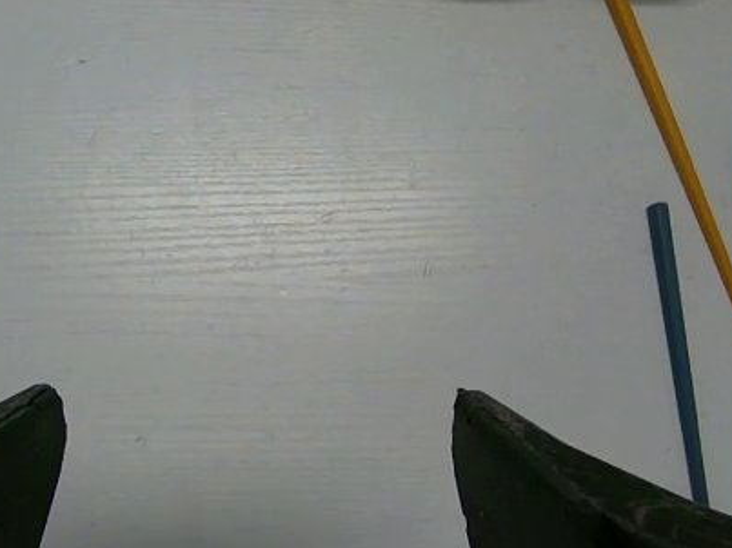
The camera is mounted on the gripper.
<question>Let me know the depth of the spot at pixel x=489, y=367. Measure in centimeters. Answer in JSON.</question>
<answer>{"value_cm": 32.0}</answer>
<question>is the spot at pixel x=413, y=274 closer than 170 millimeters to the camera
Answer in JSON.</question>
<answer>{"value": false}</answer>
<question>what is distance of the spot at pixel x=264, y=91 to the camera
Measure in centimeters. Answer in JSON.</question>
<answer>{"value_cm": 31.3}</answer>
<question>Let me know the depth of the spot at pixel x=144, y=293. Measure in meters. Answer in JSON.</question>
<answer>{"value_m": 0.291}</answer>
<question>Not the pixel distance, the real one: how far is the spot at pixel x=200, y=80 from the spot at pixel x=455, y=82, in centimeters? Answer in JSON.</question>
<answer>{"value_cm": 11.3}</answer>
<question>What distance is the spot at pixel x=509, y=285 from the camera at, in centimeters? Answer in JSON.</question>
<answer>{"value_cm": 32.7}</answer>
